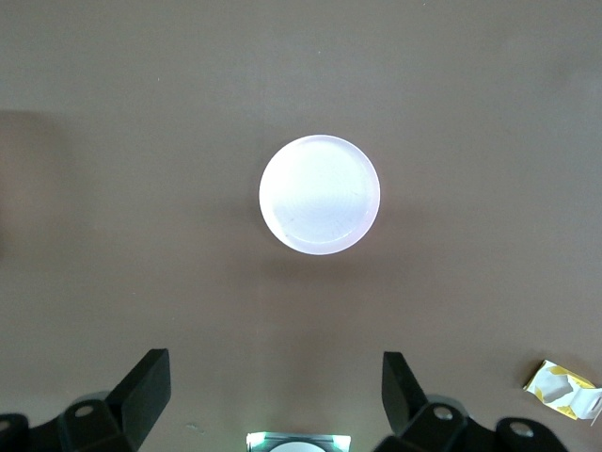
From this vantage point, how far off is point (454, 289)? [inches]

about 23.7 inches

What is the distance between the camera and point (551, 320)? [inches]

about 24.1 inches

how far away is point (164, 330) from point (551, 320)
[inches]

about 26.1 inches

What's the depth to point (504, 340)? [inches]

about 24.5 inches

